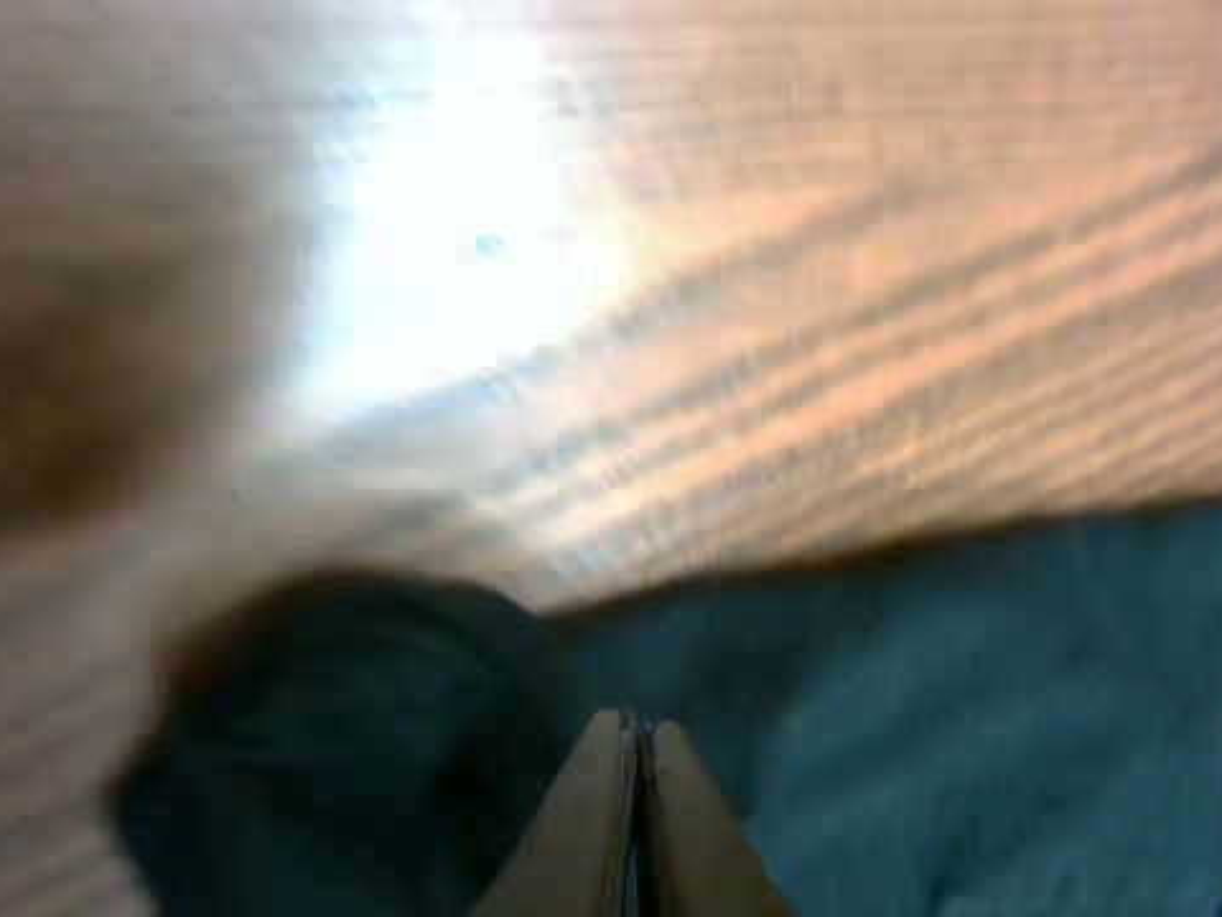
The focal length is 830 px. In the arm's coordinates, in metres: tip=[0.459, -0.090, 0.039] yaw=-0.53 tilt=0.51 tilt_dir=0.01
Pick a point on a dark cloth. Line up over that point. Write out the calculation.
Dark cloth: at (1101, 714)
Going straight down, the gripper lands at: (513, 612)
Offset right in the image ≈ 0.153 m
Offset up in the image ≈ -0.052 m
Image right, in the arm's axes = (cos(yaw), sin(yaw)) = (cos(-0.53), sin(-0.53)) = (0.863, -0.506)
Image up, in the arm's axes = (-sin(yaw), cos(yaw)) = (0.506, 0.863)
Move = offset right · image right + offset up · image up = 0.153 · (0.863, -0.506) + (-0.052) · (0.506, 0.863) = (0.106, -0.122) m
Goal = tip + move = (0.459, -0.090) + (0.106, -0.122) = (0.565, -0.212) m
Distance to move = √(0.106² + (-0.122)²) = 0.162 m
Lined up before moving (within 0.02 m)? 0.162 ≥ 0.02, so no
